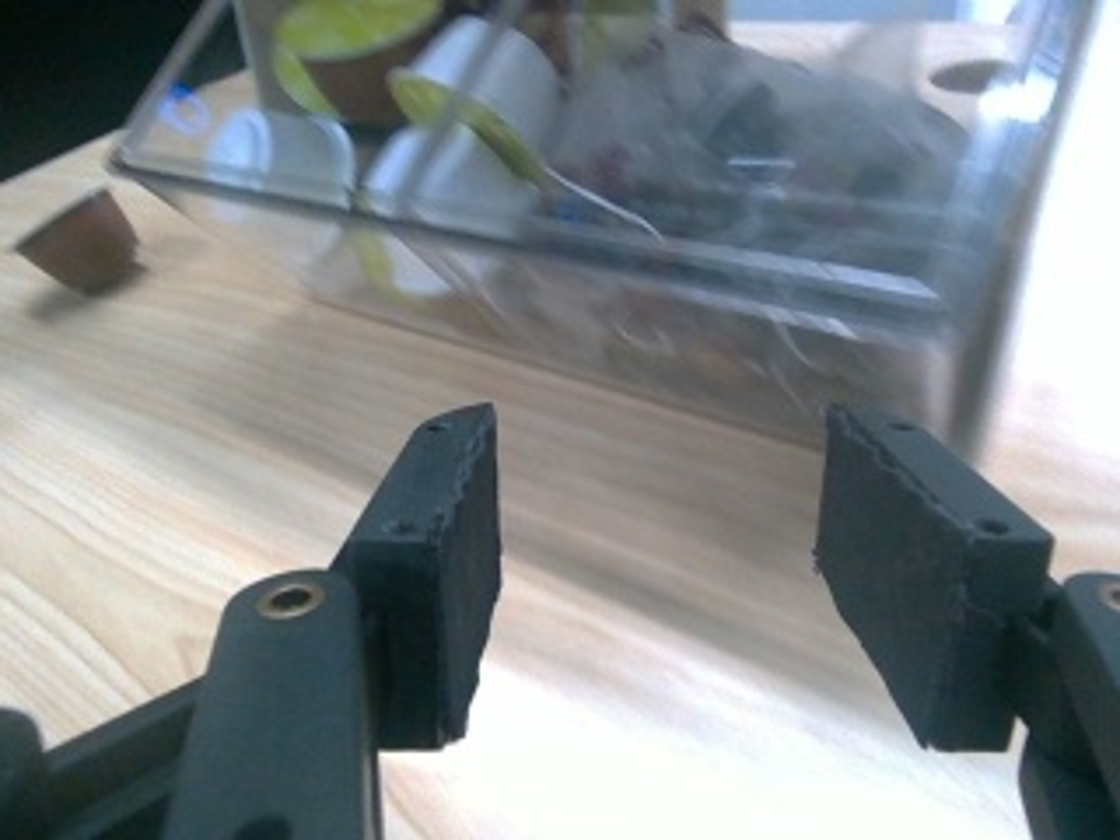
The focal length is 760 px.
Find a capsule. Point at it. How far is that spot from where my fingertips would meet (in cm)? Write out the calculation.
Where the fingertips would meet: at (656, 477), depth ≈ 11.2 cm
Capsule: at (82, 239), depth ≈ 33.8 cm
Forward = object depth - fingertip depth = 33.8 - 11.2 = 22.6 cm
Right of the fingertips ≈ -23.9 cm
Down from the fingertips ≈ -9.0 cm
Straight-line distance = sqrt(forward^2 + right^2 + down^2) = sqrt(22.6^2 + (-23.9)^2 + (-9.0)^2) = 34.1 cm
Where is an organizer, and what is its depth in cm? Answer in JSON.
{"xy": [628, 211], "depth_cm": 17.0}
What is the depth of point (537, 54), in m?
0.220
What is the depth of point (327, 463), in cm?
23.8
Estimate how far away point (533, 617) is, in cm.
18.4
